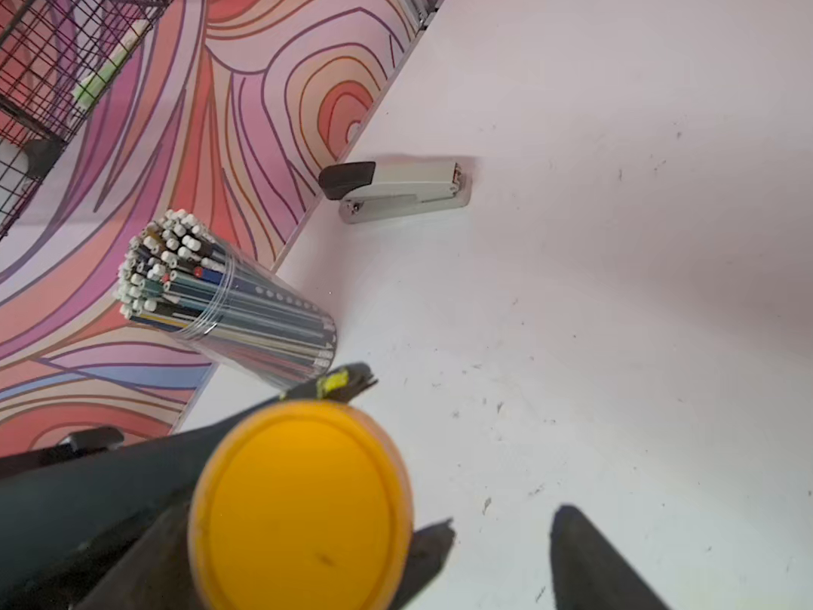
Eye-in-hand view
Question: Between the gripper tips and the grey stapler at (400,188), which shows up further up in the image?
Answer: the grey stapler at (400,188)

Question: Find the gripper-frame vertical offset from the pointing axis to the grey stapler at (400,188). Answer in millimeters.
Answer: 83 down

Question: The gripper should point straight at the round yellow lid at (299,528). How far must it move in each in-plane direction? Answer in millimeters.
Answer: 12 left / 21 up

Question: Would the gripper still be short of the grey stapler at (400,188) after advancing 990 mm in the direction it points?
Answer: no

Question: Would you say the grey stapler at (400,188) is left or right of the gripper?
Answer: right

